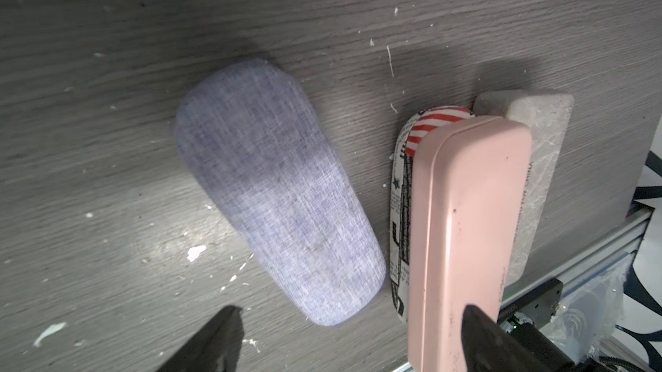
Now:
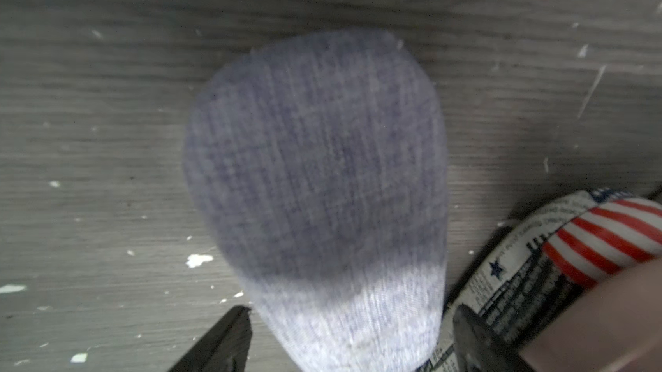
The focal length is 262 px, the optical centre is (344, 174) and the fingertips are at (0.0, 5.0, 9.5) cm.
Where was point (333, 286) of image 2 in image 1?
[277, 194]
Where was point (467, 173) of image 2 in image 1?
[349, 128]
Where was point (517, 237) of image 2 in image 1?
[396, 155]
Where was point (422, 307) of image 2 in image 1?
[346, 209]
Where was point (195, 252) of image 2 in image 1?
[192, 245]
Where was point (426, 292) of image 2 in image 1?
[342, 197]
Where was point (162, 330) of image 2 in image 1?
[179, 340]
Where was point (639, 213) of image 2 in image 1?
[441, 111]
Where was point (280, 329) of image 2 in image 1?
[259, 247]
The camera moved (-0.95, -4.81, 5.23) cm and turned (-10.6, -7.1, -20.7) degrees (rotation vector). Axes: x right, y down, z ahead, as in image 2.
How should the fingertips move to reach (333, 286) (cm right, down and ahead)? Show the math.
In image 1: (277, 194)
Lens distortion: small
Corrected for the turn = (277, 194) rotated by (10.6, 7.1, 20.7) degrees = (316, 128)
Disparity in y = 128 - 286 = -158 px
Pixels from centre = 128 - 174 = -46 px
Depth = (focal length * move down - pixels from centre * move ahead) / disparity = (262 * (-4.81) - (-46) * 5.23) / (-158) = (-1260.22 - (-240.58)) / (-158) = -1019.64 / (-158) = 6.5 cm
Right of the camera: about -0.3 cm
Down from the camera: about 2.6 cm
From the fingertips = (right, down, depth) - fingertips = (-0.3, 2.6, 6.5) - (0.0, 5.0, 9.5) = (-0.3, -2.4, -3.0) cm
If I closed now, would that point be between the fingertips? no
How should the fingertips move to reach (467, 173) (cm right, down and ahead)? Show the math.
In image 1: (349, 128)
Lens distortion: small
Corrected for the turn = (349, 128) rotated by (10.6, 7.1, 20.7) degrees = (408, 87)
Disparity in y = 87 - 173 = -86 px
Pixels from centre = 87 - 174 = -87 px
Depth = (focal length * move down - pixels from centre * move ahead) / disparity = (262 * (-4.81) - (-87) * 5.23) / (-86) = (-1260.22 - (-455.01)) / (-86) = -805.21 / (-86) = 9.4 cm
Right of the camera = (x - centre x) * depth / focal length = (467 - 344) * 9.4 / 262 = 4.4 cm
Down from the camera = (y - centre y) * depth / focal length = (173 - 174) * 9.4 / 262 = 0.0 cm
From the fingertips = (right, down, depth) - fingertips = (4.4, 0.0, 9.4) - (0.0, 5.0, 9.5) = (4.4, -5.0, -0.1) cm
If I closed now, would that point be between the fingertips? no
